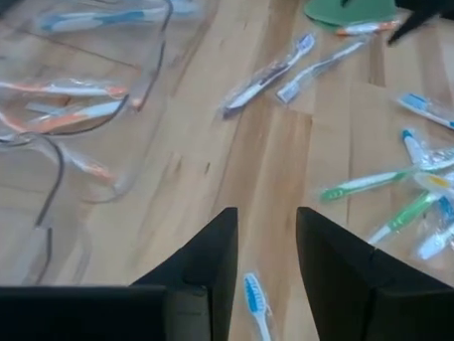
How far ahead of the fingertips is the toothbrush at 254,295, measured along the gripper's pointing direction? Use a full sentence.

Measured along the approach axis, the fingertips are short of the toothbrush at 254,295 by 0.094 m.

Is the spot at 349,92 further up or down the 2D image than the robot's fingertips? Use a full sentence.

In the 2D image, the spot at 349,92 appears further up.

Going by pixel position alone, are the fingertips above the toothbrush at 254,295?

Yes.

